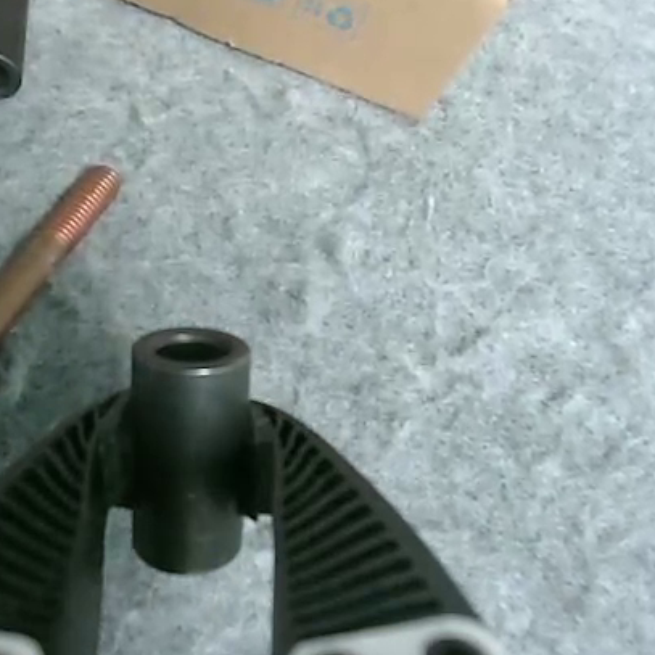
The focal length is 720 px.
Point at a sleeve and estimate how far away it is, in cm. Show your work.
Location: (192, 504)
Edges: (191, 327), (191, 573)
Apparent size = 573 - 327 = 246 px
True size: about 4.0 cm
Distance from the camera = focal length * true size / apparent size = 720 * 4.0 / 246 = 11.7 cm
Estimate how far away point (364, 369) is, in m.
0.187
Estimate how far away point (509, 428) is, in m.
0.188
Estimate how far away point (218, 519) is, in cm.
11.8
